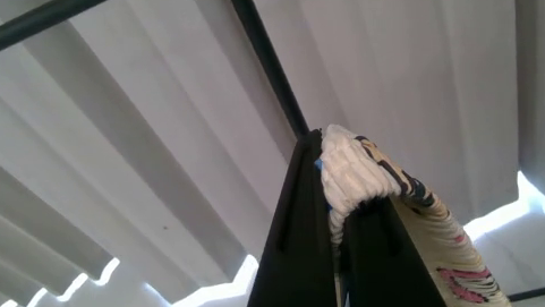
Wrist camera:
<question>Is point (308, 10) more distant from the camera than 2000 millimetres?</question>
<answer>No</answer>
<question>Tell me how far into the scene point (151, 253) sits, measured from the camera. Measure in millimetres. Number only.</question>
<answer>1211</answer>
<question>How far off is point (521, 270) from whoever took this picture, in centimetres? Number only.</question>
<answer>102.8</answer>
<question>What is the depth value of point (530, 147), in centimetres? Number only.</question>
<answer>98.2</answer>
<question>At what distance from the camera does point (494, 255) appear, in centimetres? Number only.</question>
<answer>108.1</answer>
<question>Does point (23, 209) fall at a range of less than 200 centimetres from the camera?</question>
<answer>Yes</answer>
